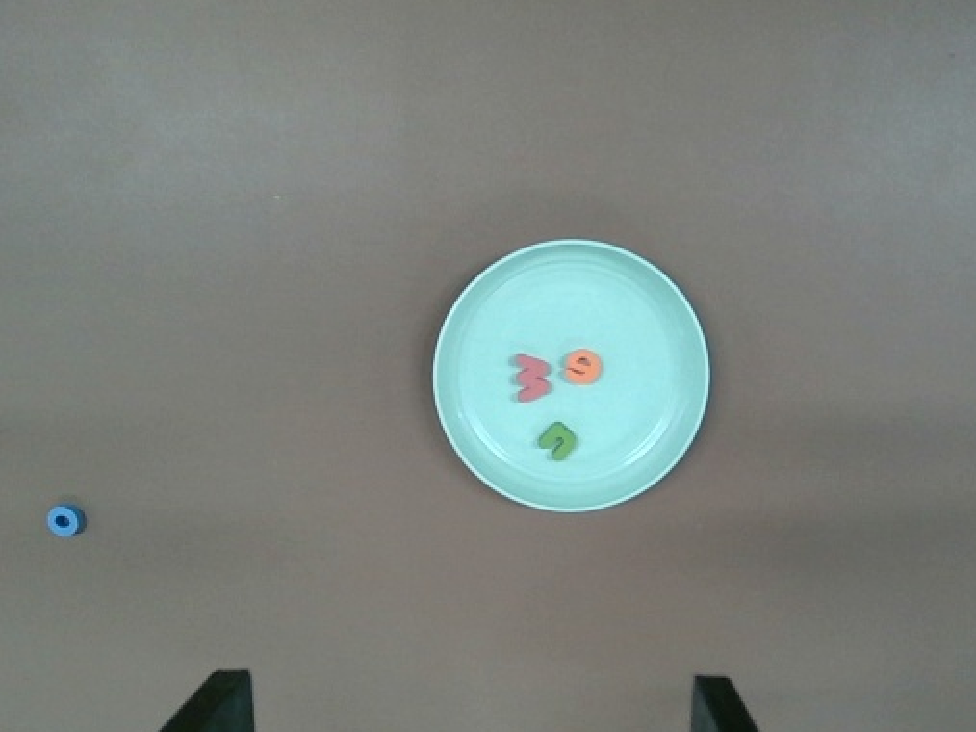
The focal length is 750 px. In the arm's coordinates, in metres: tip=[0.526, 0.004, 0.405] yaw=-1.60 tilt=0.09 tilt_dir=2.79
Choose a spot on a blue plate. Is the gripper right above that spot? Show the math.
Blue plate: pixel (555, 301)
Where the gripper would land: (524, 392)
Error right in the picture ~ 0.023 m
Error up in the picture ~ 0.067 m
Picture right, in the arm's axes = (cos(yaw), sin(yaw)) = (cos(-1.60), sin(-1.60)) = (-0.029, -1.000)
Picture up, in the arm's axes = (-sin(yaw), cos(yaw)) = (1.000, -0.029)
Move = error right * picture right + error up * picture up = 0.023 * (-0.029, -1.000) + 0.067 * (1.000, -0.029) = (0.066, -0.025) m
Goal = tip + move = (0.526, 0.004) + (0.066, -0.025) = (0.592, -0.021) m
Distance to move = sqrt(0.066**2 + (-0.025)**2) = 0.071 m
Lined up (within 0.02 m)? 0.071 >= 0.02, so no
